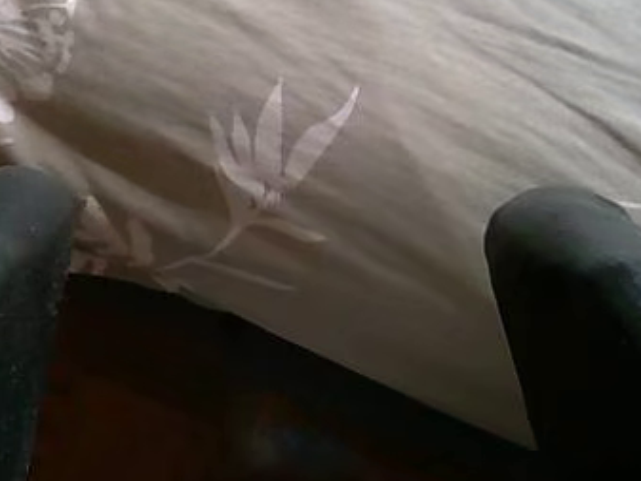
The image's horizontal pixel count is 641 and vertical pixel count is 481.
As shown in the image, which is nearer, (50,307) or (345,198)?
(50,307)

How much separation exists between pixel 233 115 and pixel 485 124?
0.09 meters

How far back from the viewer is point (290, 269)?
302 millimetres

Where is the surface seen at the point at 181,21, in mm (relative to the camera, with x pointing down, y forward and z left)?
(-81, 278, 52)

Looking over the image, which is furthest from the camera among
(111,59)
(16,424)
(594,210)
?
(111,59)

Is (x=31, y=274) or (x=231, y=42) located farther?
(x=231, y=42)

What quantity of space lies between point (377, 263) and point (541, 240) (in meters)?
0.20

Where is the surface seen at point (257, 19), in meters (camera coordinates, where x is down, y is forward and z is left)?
(-0.082, 0.281, 0.024)

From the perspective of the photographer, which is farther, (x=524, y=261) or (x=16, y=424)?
(x=524, y=261)

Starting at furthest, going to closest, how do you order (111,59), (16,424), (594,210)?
1. (111,59)
2. (594,210)
3. (16,424)

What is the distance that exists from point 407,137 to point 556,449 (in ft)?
0.67

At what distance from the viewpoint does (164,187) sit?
289 millimetres

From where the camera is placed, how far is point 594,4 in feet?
0.98

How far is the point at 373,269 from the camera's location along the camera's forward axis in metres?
0.30

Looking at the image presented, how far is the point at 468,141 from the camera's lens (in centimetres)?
28.5

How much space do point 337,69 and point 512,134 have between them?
6.7 centimetres

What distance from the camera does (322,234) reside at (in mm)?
291

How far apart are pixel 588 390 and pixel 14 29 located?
258mm

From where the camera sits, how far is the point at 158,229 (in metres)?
0.30

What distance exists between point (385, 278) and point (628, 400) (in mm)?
225

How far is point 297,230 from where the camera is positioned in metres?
0.29

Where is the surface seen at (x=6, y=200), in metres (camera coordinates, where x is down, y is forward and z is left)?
(-0.004, 0.084, 0.036)

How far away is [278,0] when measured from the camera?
0.28 meters
